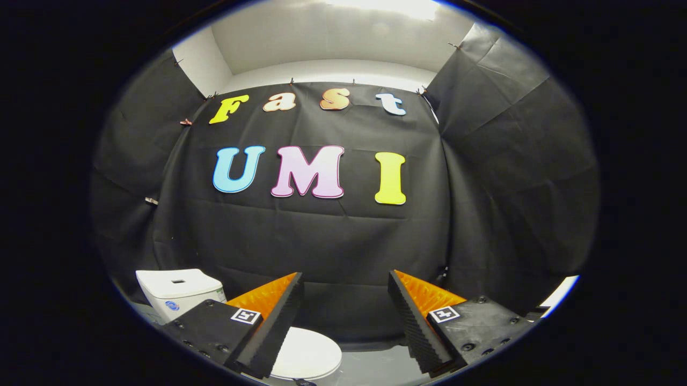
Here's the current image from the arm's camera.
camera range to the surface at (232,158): 84.0 cm
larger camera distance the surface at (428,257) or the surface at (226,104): the surface at (226,104)
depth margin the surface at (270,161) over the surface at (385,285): 12.8 cm
